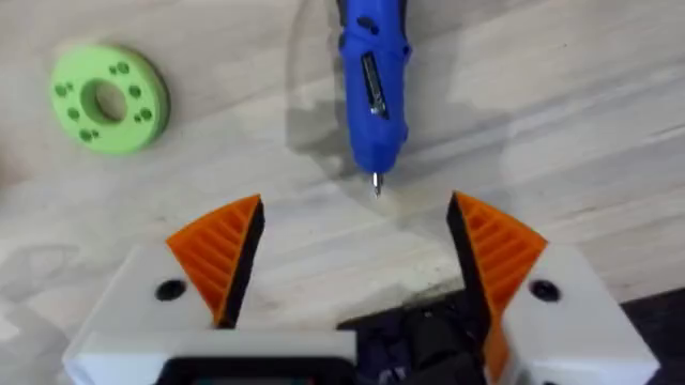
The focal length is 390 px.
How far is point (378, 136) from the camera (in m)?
0.31
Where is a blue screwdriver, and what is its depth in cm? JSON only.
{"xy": [375, 47], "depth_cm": 28.8}
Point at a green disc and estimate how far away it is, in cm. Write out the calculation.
Location: (96, 68)
Opposite edges: (51, 99), (167, 99)
Span in the image = 167 − 51 = 116 px
Physical span ≈ 9.1 cm
Depth = focal length × physical span / span in the image = 390 × 9.1 / 116 = 30.6 cm
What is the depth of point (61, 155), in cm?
36.0
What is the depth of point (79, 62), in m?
0.31
